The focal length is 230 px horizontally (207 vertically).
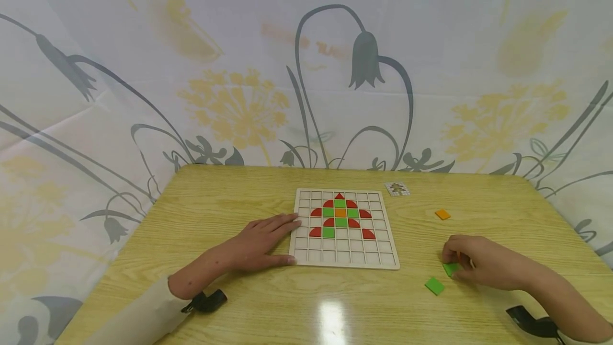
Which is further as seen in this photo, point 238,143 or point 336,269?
point 238,143

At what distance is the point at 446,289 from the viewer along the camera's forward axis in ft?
1.41

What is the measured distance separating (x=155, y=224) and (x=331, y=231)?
0.41 meters

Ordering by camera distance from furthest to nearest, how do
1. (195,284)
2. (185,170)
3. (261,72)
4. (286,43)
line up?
(185,170) → (261,72) → (286,43) → (195,284)

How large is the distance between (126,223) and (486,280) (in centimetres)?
70.4

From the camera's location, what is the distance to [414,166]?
0.66 metres

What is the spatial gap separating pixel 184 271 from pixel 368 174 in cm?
51.1

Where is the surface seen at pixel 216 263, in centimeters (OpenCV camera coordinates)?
(-14.5, 16.6, 38.4)

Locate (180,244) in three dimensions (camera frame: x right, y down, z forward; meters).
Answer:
(-0.270, 0.174, 0.507)

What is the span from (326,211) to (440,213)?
274 millimetres

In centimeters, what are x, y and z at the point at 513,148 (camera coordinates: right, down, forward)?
(51.9, -6.7, 57.4)

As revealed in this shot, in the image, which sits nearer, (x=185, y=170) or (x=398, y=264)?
(x=398, y=264)

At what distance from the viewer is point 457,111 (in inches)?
19.44

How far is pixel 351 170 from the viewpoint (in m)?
0.68

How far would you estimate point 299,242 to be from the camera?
19.78 inches

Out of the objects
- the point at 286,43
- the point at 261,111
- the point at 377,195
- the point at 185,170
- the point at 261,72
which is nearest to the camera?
the point at 286,43

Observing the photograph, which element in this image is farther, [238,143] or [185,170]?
[185,170]

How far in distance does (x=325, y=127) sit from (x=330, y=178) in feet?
0.58

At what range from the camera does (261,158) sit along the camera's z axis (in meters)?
0.68

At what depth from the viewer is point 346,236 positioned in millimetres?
513

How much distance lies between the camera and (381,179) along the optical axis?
25.68 inches

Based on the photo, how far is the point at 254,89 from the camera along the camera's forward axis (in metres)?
0.49

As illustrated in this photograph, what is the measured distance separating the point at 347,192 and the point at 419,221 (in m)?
0.19
